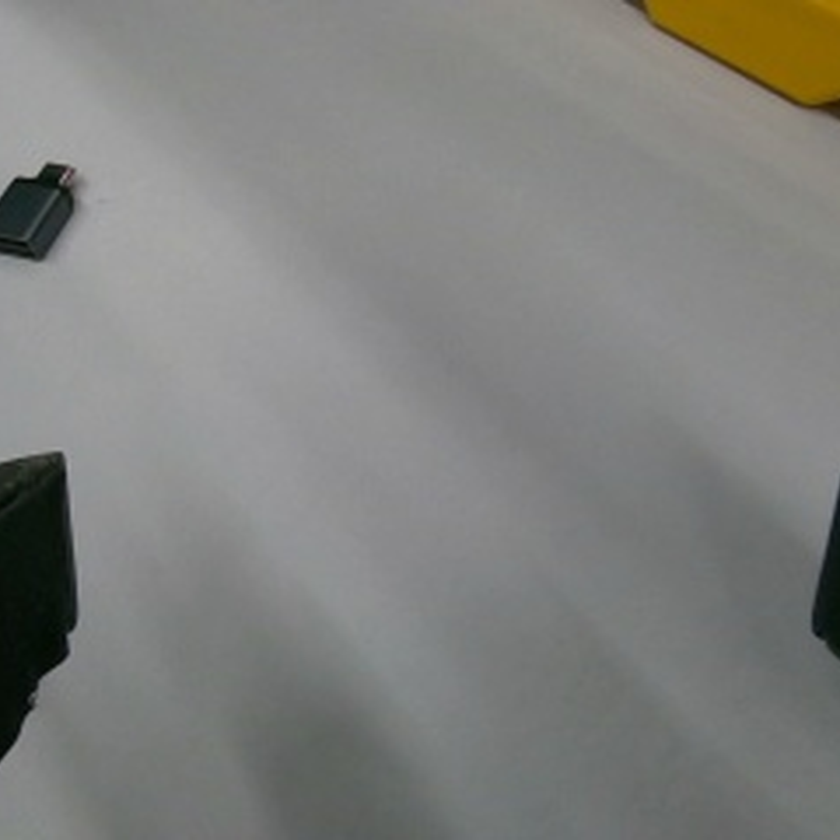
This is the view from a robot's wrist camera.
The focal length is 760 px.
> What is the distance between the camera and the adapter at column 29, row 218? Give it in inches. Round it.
7 in.
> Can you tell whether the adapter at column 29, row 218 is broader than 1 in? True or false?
False.
